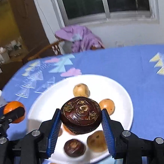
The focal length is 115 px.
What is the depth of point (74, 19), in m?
1.32
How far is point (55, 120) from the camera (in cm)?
10.0
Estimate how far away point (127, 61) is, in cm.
40.8
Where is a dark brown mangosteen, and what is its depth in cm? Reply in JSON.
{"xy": [81, 116], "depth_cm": 11.6}
